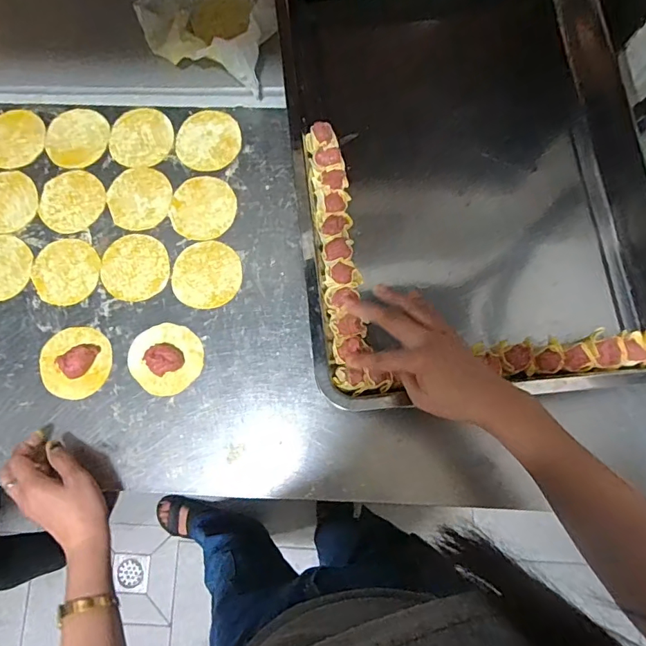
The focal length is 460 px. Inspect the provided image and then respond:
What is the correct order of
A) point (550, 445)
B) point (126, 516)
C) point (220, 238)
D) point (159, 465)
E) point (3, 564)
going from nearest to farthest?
point (550, 445)
point (159, 465)
point (220, 238)
point (3, 564)
point (126, 516)

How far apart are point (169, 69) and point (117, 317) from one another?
1.223 feet

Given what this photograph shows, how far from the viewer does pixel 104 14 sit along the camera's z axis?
713 mm

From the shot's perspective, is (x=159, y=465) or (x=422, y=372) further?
(x=159, y=465)

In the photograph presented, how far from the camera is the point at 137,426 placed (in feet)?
1.588

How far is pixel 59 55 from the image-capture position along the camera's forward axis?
0.704 m

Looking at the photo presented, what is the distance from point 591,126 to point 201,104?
1.577ft

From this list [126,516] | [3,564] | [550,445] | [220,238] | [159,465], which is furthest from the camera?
[126,516]

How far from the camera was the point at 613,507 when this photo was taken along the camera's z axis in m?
0.369

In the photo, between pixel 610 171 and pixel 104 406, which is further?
pixel 610 171

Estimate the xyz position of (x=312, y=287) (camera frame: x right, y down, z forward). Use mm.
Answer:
(-14, -36, 494)

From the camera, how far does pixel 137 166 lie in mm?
578

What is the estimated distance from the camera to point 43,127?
0.582 meters

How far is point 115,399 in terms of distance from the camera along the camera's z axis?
0.493 m

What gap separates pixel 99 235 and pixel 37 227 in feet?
0.261

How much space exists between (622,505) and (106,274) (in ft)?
1.807

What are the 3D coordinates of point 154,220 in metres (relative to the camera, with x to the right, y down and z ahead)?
(-0.208, -0.124, 0.558)

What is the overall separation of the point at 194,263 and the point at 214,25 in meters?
0.325

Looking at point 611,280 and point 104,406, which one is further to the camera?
point 611,280

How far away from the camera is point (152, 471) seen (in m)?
0.468

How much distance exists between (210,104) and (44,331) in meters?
0.353

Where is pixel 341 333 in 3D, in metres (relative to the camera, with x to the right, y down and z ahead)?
(0.017, 0.014, 0.501)

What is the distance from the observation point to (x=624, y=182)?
57.9cm
